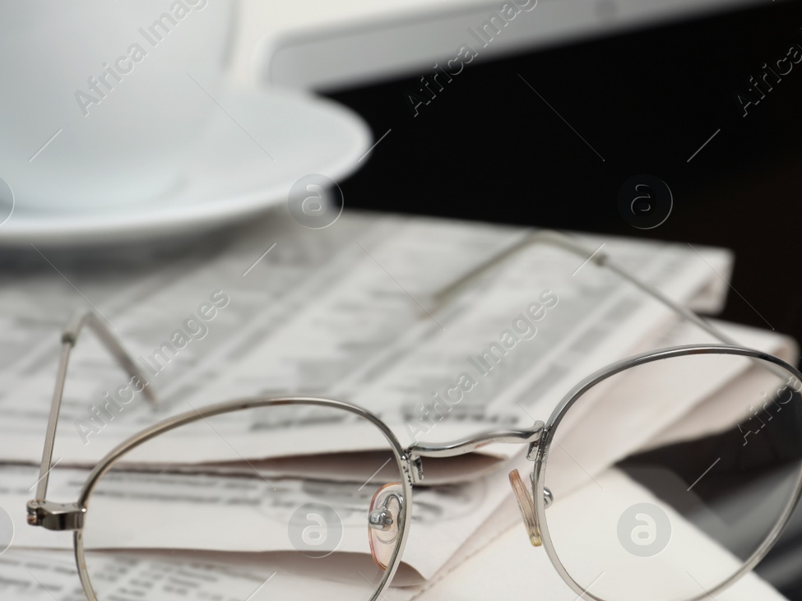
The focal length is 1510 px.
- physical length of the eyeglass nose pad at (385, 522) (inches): 0.5
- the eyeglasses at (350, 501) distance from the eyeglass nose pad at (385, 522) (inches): 0.4
